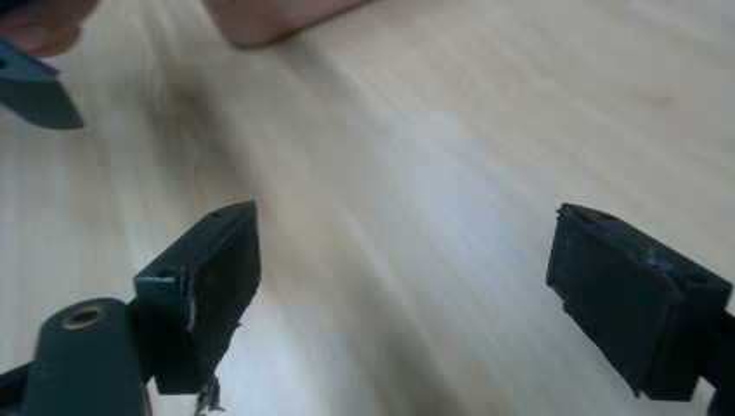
distance camera to the surface at <167, 387>: 6.9 cm.
distance camera to the surface at <602, 266>: 7.9 cm.
distance camera to the surface at <18, 240>: 19.5 cm.
distance camera to the surface at <513, 59>: 22.4 cm.
distance camera to the surface at <605, 252>: 7.8 cm.
distance camera to the surface at <409, 368>: 14.2 cm.
lens-to-surface at <264, 127> distance: 21.9 cm.
